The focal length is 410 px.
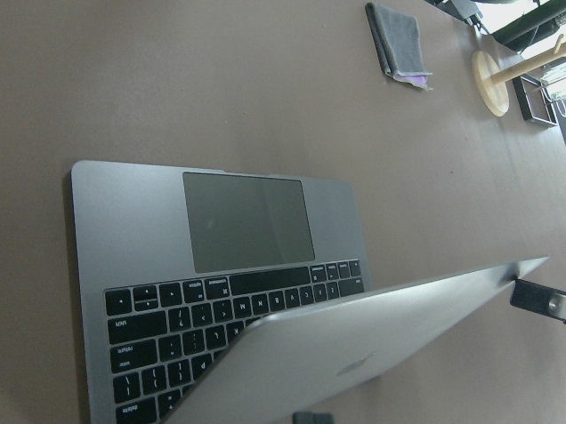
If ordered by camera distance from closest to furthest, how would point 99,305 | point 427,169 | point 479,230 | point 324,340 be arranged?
point 324,340 < point 99,305 < point 427,169 < point 479,230

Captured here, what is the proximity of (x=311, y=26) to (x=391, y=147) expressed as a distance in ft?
0.64

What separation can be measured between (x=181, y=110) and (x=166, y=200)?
0.09m

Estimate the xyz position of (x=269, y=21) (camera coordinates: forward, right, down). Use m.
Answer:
(0.479, -0.016, -0.220)

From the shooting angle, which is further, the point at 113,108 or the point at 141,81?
the point at 141,81

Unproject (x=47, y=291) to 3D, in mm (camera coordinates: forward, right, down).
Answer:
(267, -152, 51)

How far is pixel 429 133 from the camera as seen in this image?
0.67 m

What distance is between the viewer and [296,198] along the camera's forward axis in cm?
42.4

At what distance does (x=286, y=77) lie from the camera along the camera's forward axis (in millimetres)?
473

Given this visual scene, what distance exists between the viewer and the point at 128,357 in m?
0.28

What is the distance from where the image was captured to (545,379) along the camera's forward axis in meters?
0.73

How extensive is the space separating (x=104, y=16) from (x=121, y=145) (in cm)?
11.3

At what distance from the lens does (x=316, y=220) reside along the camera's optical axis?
1.424ft

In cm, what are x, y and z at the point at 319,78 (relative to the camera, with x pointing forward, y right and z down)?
(51.3, 4.5, -16.5)

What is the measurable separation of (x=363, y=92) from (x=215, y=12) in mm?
235

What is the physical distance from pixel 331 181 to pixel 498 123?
617 millimetres

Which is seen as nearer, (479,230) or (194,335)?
(194,335)

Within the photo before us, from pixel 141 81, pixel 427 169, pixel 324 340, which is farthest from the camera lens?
pixel 427 169

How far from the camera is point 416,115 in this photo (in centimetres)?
65.6

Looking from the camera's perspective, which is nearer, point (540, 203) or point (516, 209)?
point (516, 209)

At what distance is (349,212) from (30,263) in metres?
0.32

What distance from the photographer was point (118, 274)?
0.953 feet

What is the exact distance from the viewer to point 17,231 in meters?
0.26
